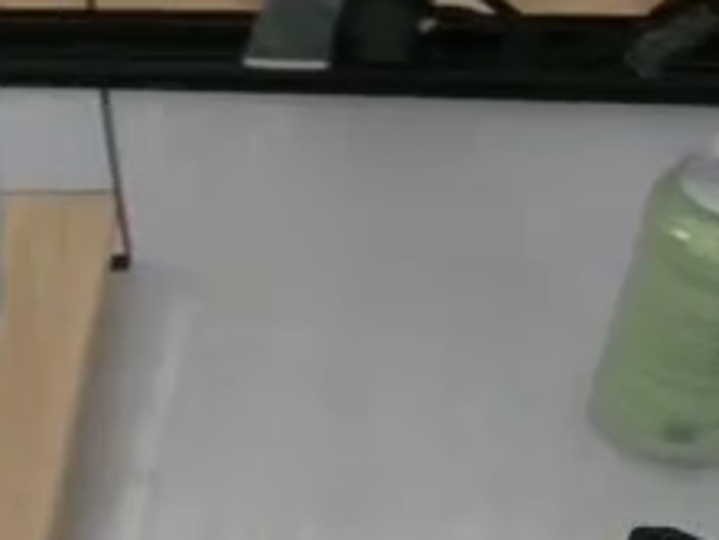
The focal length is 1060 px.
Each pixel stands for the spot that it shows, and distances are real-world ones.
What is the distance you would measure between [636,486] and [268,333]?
17.8cm

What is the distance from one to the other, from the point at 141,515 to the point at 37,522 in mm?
65

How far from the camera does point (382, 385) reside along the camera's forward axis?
0.488 m

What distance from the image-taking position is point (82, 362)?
431mm

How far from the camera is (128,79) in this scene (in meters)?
0.680

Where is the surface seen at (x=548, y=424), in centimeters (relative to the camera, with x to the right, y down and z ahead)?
(8.0, 6.8, 47.6)

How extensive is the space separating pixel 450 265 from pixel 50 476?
0.248 meters

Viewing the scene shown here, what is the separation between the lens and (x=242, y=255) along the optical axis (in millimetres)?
556

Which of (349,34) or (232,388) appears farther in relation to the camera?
(349,34)

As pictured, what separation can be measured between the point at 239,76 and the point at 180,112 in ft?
0.150

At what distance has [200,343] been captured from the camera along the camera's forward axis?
50.4 cm

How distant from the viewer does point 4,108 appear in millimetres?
659

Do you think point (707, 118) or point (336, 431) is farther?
point (707, 118)

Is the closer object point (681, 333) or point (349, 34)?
point (681, 333)

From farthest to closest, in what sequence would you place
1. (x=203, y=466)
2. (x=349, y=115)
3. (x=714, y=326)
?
(x=349, y=115) → (x=203, y=466) → (x=714, y=326)

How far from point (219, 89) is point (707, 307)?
0.370 meters

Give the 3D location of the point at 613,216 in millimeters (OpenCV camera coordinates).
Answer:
(129, -26, 589)

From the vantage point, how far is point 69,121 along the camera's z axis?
2.131 ft

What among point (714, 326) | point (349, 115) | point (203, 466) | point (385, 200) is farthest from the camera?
point (349, 115)

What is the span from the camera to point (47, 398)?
41.3cm

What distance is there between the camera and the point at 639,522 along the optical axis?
438mm

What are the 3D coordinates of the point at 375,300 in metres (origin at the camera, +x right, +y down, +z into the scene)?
(0.006, 0.016, 0.533)

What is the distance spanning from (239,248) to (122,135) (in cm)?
13.3
